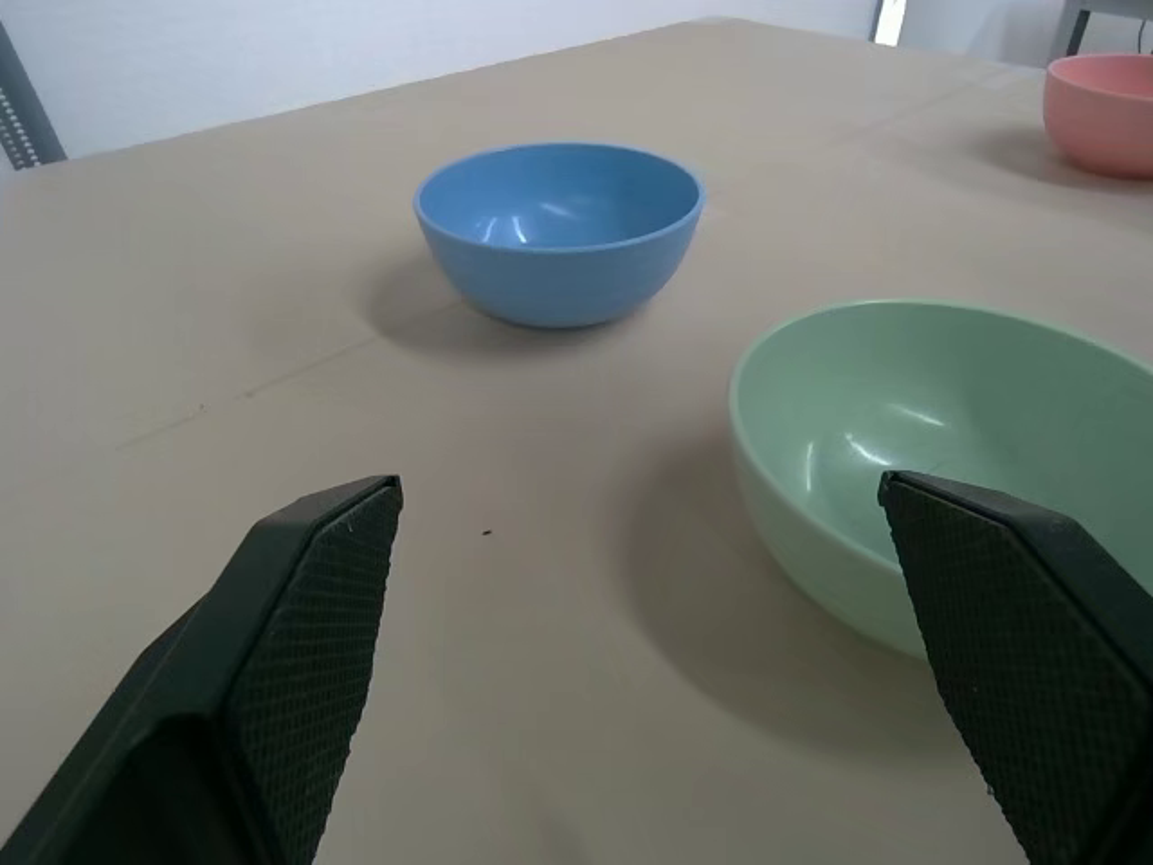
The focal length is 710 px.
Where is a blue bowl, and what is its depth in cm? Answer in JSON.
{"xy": [553, 235], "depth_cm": 38.2}
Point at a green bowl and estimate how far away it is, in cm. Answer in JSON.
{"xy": [982, 397], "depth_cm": 24.6}
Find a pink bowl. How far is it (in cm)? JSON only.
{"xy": [1099, 94], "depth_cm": 44.0}
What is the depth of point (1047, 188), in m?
0.45
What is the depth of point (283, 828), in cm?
6.4
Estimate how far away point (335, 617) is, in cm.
7.7
